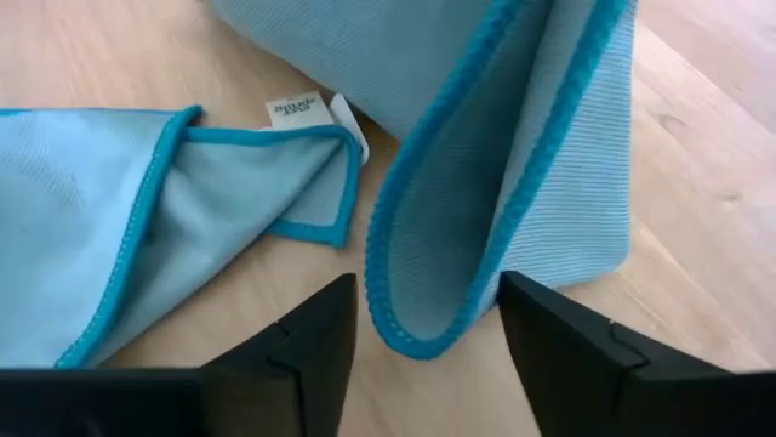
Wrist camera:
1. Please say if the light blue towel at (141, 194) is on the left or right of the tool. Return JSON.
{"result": "left"}
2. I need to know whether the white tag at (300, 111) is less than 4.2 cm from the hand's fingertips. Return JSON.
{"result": false}
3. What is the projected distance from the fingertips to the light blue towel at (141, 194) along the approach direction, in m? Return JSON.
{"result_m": 0.031}
